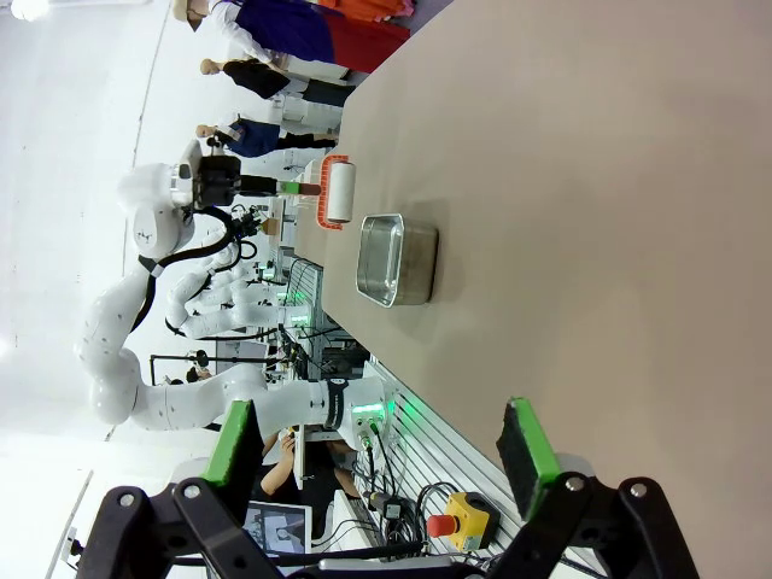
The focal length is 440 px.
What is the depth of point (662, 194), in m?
0.260
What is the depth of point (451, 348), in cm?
52.6
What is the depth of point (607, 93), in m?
0.305
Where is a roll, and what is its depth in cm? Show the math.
Location: (344, 171)
Edge pixels: (338, 223), (344, 161)
Size in the image = √((344 − 338)² + (223 − 161)²) = 62 px
True size ≈ 10.9 cm
Depth = focal length × true size ÷ size in the image = 440 × 10.9 ÷ 62 = 77.4 cm
